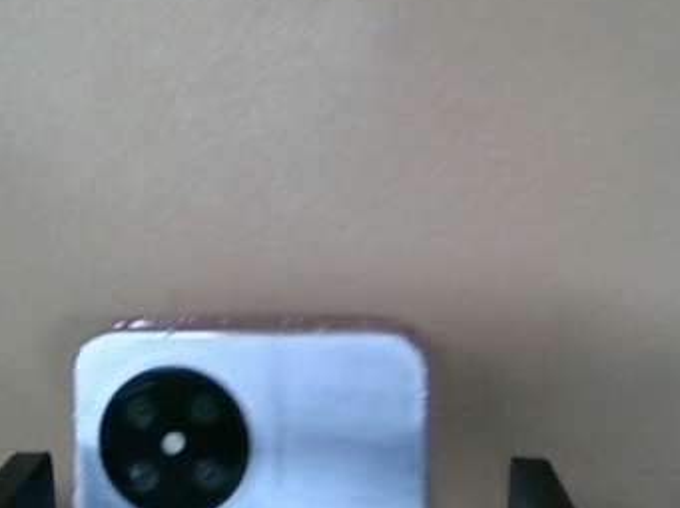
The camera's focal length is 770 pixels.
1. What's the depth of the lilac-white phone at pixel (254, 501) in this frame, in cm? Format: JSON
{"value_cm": 16.0}
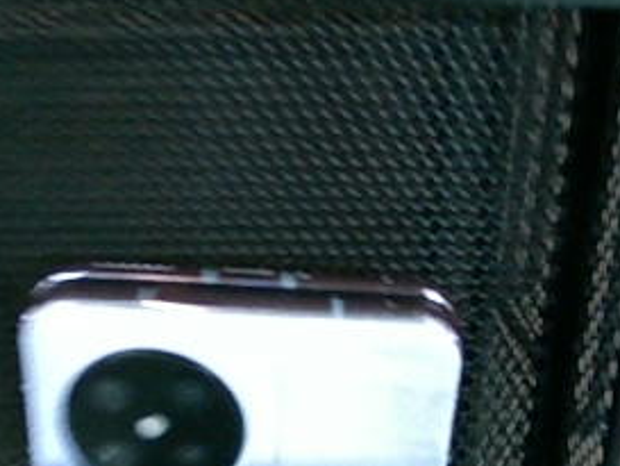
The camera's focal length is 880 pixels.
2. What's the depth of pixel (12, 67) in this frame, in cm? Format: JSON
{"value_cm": 27.3}
